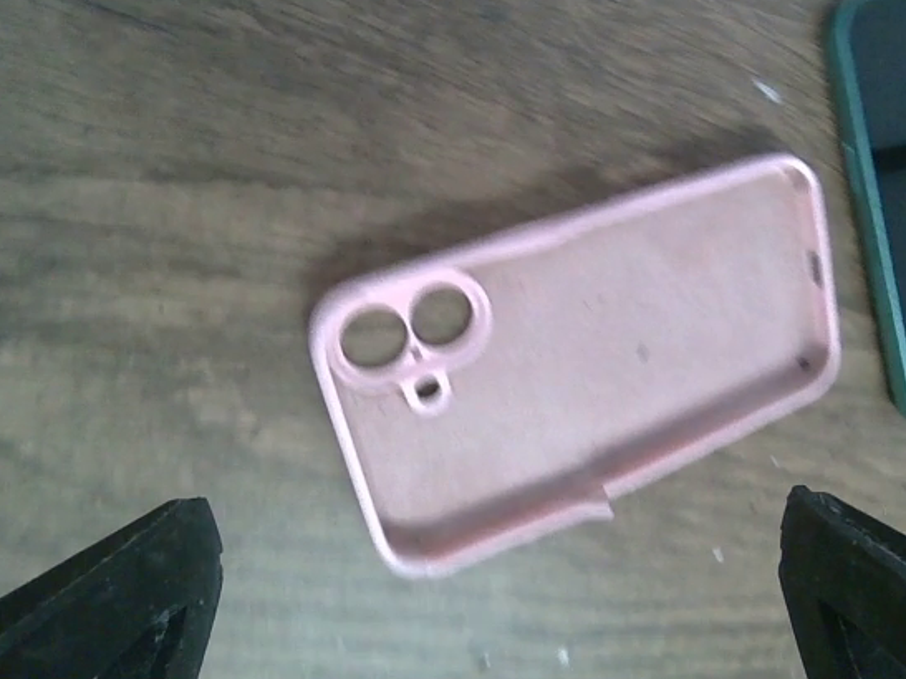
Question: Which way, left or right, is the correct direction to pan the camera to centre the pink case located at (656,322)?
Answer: right

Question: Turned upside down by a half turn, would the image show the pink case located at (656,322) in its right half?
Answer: no

